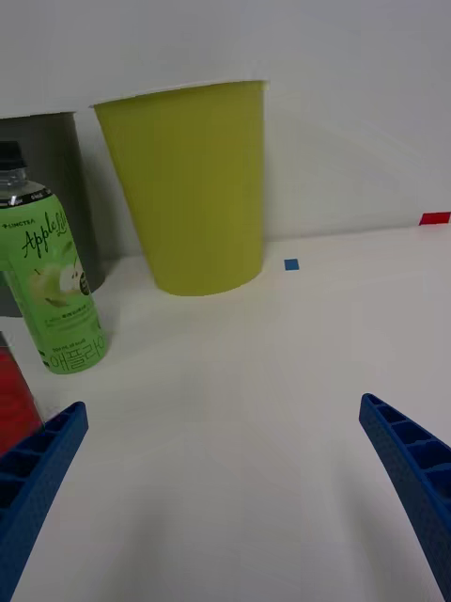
what is distance of the spot at pixel [181, 321] to the camera
Report lengths in centimetres. Number only. 41.8
what is distance of the spot at pixel [175, 537] to the camera
Report lengths in centimetres. Number only. 20.6
what is distance of the spot at pixel [116, 238] to the camera
Report lengths in centimetres. Number only. 62.0
what is distance of the spot at pixel [21, 56] to the camera
Report lengths in centimetres. Number only. 49.3
what is distance of the spot at pixel [334, 471] to the camera
Report lengths in centimetres. Number only. 22.9
what is distance of the spot at pixel [318, 133] to the camera
Report lengths in centimetres. Number only. 53.2
